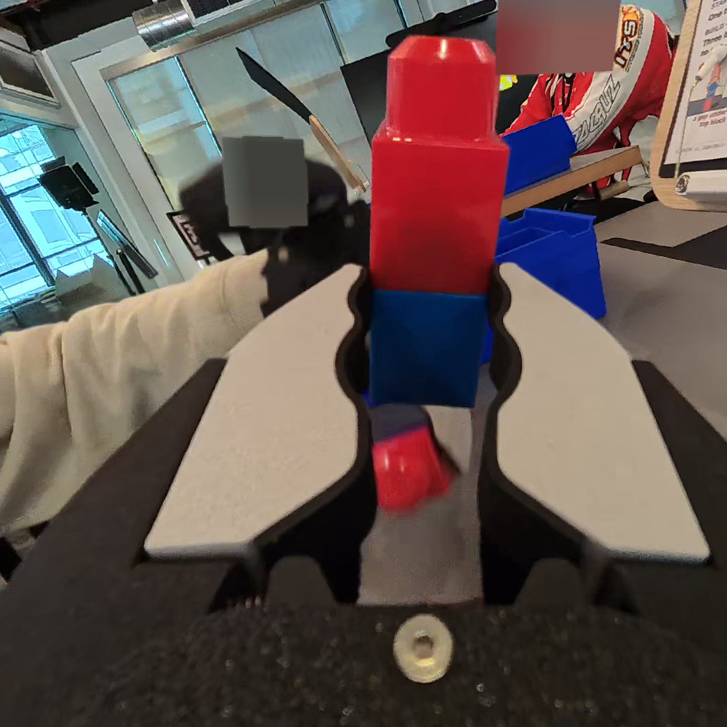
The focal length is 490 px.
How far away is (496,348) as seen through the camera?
0.099 metres

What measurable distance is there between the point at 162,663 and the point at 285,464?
27 mm

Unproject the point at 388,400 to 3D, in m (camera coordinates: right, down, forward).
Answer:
(0.009, 0.010, 0.145)

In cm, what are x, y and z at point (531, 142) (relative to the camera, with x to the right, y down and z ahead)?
(31.6, -41.2, 84.1)

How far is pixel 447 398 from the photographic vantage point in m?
0.143

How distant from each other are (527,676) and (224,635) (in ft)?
0.100

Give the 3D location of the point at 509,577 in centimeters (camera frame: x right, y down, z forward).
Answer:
(7.5, 10.5, 25.1)

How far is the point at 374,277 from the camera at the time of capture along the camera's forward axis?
0.413 feet

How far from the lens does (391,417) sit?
281mm

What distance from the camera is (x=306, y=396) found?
0.088 metres

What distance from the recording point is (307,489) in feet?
0.239

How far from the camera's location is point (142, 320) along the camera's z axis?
41.4cm

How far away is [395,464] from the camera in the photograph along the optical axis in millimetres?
221

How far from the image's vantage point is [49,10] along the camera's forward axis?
4.096 m
